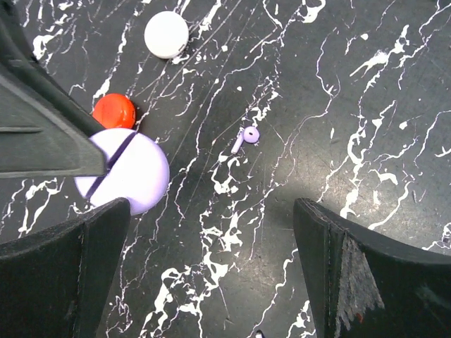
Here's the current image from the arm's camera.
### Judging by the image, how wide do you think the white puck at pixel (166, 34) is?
5.0 centimeters

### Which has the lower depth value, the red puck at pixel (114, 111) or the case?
the case

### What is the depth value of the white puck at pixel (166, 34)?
29.3 centimeters

